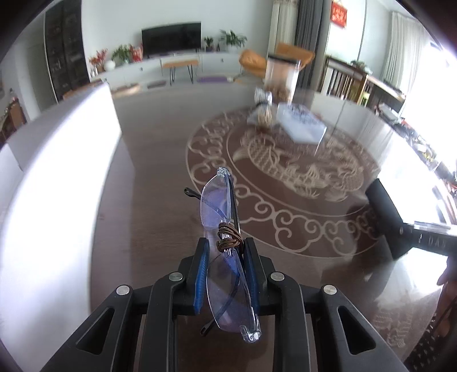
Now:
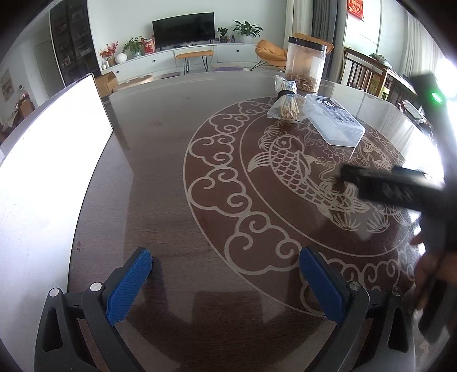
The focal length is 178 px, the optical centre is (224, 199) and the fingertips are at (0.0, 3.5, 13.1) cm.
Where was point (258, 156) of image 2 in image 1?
[240, 150]
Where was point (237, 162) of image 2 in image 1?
[225, 154]
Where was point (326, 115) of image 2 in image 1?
[293, 120]
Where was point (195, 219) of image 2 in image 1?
[197, 190]
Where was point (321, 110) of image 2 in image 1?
[289, 116]
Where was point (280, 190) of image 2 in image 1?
[256, 172]
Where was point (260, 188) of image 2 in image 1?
[242, 171]
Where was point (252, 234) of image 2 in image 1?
[237, 198]
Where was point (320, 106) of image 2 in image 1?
[289, 113]
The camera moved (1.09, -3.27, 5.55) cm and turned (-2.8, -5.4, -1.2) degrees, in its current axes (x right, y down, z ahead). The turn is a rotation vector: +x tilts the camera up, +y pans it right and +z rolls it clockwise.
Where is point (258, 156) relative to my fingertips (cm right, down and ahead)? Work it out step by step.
In image 1: (240, 150)
Lens distortion: small
With the camera's turn undone = (240, 150) rotated by (2.8, 5.4, 1.2) degrees = (259, 140)
Parallax in y = 140 - 156 = -16 px
Pixels from centre = 140 - 199 = -59 px
Depth = (focal length * move down - pixels from centre * move ahead) / parallax = (178 * (-3.27) - (-59) * 5.55) / (-16) = (-582.06 - (-327.45)) / (-16) = -254.61 / (-16) = 15.9 cm
Right of the camera = (x - centre x) * depth / focal length = (258 - 224) * 15.9 / 178 = 3.0 cm
Down from the camera = (y - centre y) * depth / focal length = (156 - 199) * 15.9 / 178 = -3.8 cm
From the fingertips = (right, down, depth) - fingertips = (3.0, -3.8, 15.9) - (0.0, 3.5, 13.1) = (3.0, -7.3, 2.8) cm
If I closed now, would that point be between the fingertips? no
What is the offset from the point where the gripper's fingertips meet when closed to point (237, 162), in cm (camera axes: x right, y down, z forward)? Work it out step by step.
In image 1: (225, 154)
Lens distortion: too large to triangulate
Estimated depth: about 15.9 cm
Right of the camera = (x - centre x) * depth / focal length = (237 - 224) * 15.9 / 178 = 1.2 cm
Down from the camera = (y - centre y) * depth / focal length = (162 - 199) * 15.9 / 178 = -3.3 cm
From the fingertips = (right, down, depth) - fingertips = (1.2, -3.3, 15.9) - (0.0, 3.5, 13.1) = (1.2, -6.8, 2.8) cm
If I closed now, would that point be between the fingertips? no
